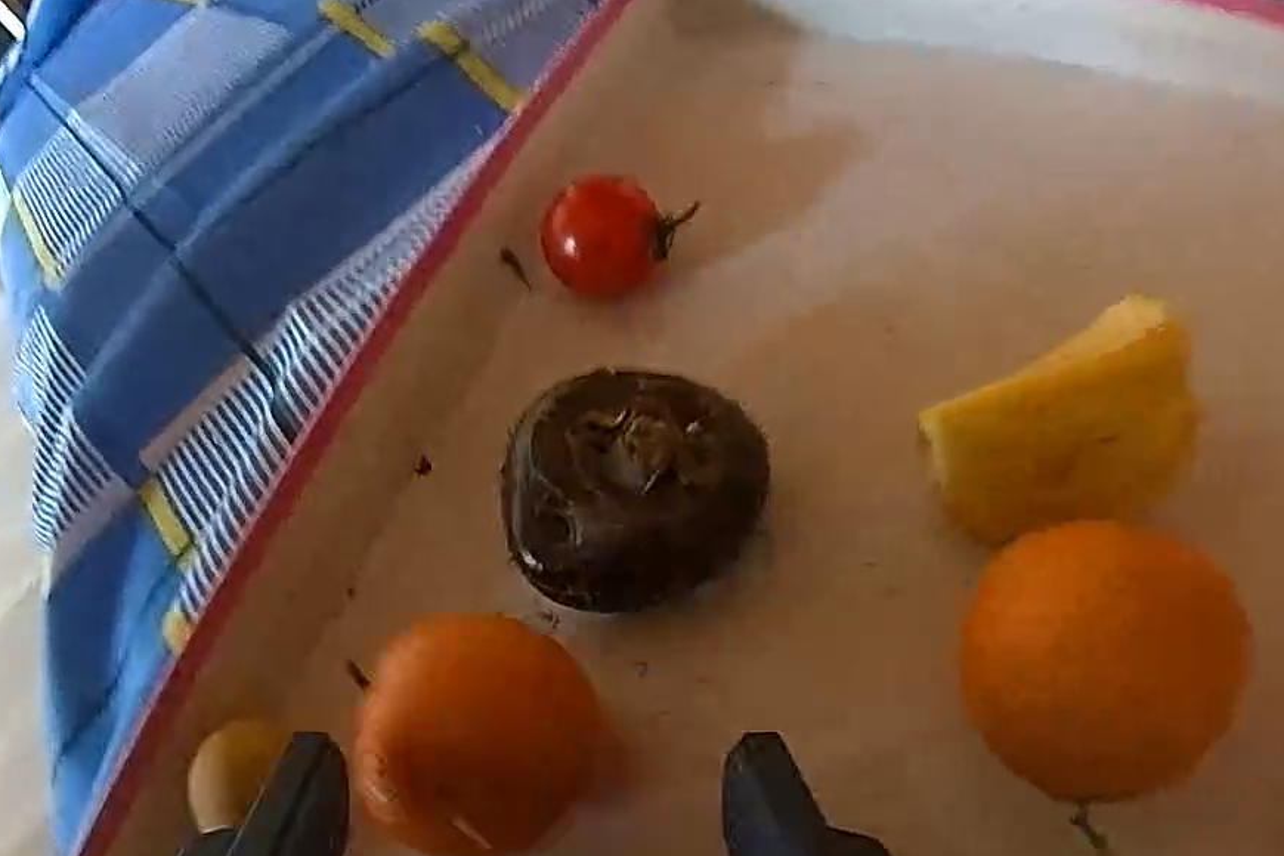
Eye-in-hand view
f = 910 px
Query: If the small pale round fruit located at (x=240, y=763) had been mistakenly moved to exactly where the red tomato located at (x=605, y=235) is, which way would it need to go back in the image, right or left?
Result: left
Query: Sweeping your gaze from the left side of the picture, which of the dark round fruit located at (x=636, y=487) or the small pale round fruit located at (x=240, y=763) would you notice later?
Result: the dark round fruit
